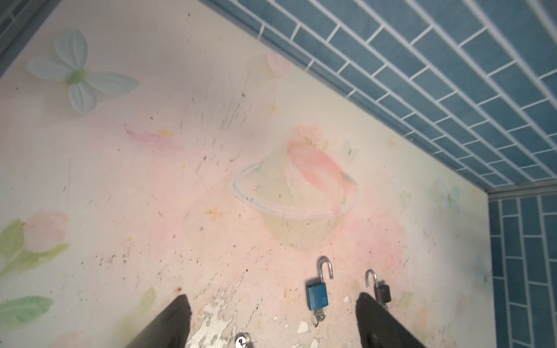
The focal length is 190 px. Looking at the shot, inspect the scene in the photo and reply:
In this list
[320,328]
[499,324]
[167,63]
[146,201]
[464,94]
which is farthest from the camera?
[499,324]

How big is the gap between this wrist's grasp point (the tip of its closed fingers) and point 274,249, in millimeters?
243

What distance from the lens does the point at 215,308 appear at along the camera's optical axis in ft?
0.932

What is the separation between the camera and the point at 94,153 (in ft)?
0.854

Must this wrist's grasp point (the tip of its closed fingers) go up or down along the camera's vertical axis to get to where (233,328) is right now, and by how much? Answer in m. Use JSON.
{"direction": "down", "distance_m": 0.139}

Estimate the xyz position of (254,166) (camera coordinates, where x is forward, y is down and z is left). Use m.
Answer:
(0.345, -0.039, 0.029)

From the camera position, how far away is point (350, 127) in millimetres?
453

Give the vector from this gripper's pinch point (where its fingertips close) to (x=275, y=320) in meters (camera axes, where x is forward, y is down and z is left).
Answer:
(0.220, 0.145, -0.008)

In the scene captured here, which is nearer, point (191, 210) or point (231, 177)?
point (191, 210)

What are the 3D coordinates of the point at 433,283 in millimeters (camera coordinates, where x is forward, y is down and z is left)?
(475, 211, -399)

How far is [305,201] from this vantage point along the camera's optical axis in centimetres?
37.3

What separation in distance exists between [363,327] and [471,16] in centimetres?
46.3

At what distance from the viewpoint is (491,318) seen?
0.546 m

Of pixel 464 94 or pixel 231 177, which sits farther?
pixel 464 94

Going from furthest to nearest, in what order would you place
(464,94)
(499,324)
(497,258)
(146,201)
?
(497,258), (499,324), (464,94), (146,201)

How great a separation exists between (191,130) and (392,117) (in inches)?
19.75

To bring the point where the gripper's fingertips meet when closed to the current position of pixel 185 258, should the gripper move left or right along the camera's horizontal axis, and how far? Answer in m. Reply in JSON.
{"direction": "left", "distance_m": 0.122}

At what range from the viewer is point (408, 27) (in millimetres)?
337

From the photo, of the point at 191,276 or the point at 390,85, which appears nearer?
the point at 191,276

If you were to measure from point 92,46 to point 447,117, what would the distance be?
0.712m

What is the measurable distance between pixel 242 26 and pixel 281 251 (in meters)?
0.425

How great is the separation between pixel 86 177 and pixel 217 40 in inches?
11.77

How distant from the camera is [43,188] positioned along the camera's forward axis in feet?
0.773

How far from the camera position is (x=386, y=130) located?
1.645 ft

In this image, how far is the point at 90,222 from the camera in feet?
0.809

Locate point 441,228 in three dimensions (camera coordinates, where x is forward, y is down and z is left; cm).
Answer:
(52.3, 9.4, -45.9)

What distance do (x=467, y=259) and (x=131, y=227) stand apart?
803mm
